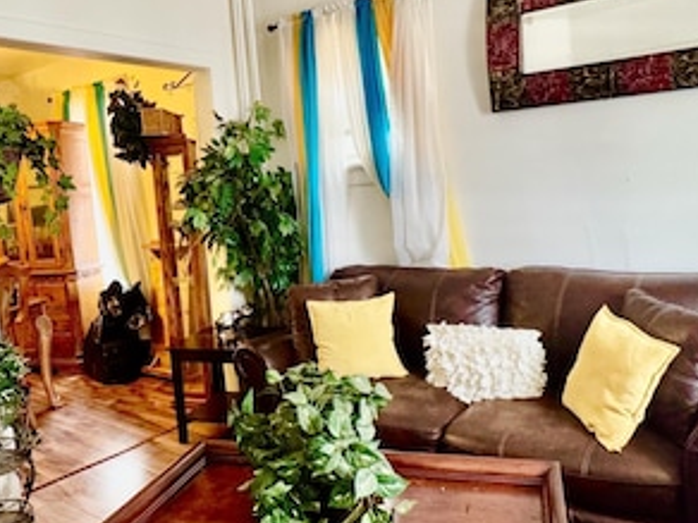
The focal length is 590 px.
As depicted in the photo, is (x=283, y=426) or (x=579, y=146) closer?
(x=283, y=426)

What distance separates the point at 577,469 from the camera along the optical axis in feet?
6.19

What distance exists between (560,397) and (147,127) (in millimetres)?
2728

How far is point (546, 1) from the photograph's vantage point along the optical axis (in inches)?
104

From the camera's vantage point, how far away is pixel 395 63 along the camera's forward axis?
3019mm

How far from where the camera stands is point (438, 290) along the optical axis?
2748 mm

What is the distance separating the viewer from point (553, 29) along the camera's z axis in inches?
104

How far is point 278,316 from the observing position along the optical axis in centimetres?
350

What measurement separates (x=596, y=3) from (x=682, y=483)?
192cm

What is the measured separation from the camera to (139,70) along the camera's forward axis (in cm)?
420

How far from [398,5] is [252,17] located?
3.38 ft

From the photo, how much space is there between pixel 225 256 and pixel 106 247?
1909mm

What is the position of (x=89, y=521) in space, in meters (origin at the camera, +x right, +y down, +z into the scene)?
(-1.10, 1.10, 2.52)

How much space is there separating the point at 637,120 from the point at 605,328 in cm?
97

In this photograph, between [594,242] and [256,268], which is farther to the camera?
[256,268]

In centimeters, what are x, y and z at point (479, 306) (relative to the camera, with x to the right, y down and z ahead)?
(57, 19, 265)

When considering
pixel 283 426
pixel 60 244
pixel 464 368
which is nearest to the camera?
pixel 283 426

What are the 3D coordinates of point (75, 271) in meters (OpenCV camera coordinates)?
(-2.15, 0.06, 4.57)

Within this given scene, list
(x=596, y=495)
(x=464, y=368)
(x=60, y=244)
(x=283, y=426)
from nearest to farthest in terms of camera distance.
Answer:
(x=283, y=426), (x=596, y=495), (x=464, y=368), (x=60, y=244)

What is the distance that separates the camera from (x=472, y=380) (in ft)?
7.87

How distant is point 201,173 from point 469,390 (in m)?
1.82

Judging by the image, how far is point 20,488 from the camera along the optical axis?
268cm
